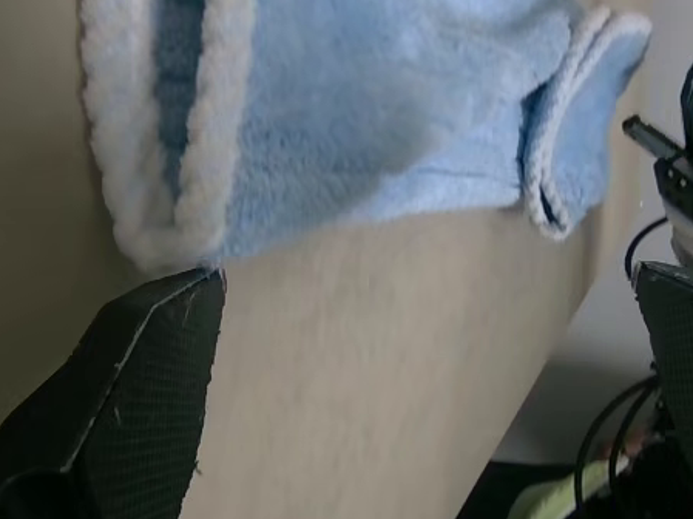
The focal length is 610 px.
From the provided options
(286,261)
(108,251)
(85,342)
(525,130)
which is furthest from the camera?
(525,130)

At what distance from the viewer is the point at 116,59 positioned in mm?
86

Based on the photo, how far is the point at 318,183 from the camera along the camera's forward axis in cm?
12.6

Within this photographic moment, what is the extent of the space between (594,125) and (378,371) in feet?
0.655

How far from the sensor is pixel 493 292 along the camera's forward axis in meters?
0.280

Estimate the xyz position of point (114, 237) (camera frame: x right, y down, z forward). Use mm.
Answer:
(-35, -3, 93)

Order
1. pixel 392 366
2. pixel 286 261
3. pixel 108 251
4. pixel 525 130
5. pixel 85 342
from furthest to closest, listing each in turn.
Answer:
pixel 525 130 > pixel 392 366 > pixel 286 261 > pixel 108 251 > pixel 85 342

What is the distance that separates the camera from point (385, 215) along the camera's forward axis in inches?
6.60

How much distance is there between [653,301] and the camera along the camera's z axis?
3.77 inches

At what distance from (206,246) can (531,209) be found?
0.619ft

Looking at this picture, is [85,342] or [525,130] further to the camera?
[525,130]

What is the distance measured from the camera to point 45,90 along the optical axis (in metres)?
0.082

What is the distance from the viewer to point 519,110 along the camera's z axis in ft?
0.811

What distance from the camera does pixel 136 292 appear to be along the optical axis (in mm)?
81

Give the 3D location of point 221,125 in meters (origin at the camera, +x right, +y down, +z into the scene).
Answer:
(-0.019, -0.020, 0.092)

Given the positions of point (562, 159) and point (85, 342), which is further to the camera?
point (562, 159)

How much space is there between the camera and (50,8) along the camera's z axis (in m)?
0.080

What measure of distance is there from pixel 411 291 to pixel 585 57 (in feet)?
0.466

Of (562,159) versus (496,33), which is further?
(562,159)

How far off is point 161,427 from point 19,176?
38 millimetres

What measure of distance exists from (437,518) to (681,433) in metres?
0.177

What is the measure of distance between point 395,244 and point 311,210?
5.9cm

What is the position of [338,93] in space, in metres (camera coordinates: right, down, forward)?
(-0.002, -0.035, 0.128)
